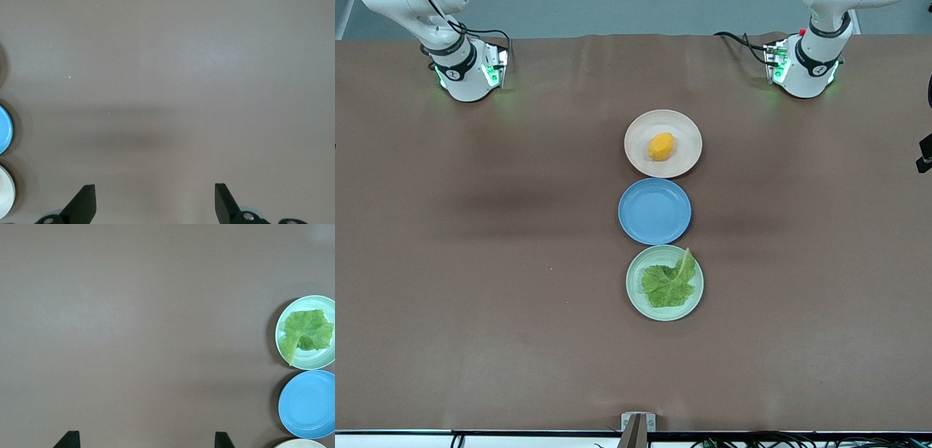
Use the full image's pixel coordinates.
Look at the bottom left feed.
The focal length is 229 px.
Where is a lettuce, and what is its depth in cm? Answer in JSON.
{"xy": [307, 331], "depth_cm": 61.1}
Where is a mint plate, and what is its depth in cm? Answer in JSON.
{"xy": [327, 357], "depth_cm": 62.3}
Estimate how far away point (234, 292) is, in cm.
61.9
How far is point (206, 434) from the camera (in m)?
0.66
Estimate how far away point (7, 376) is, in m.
0.64
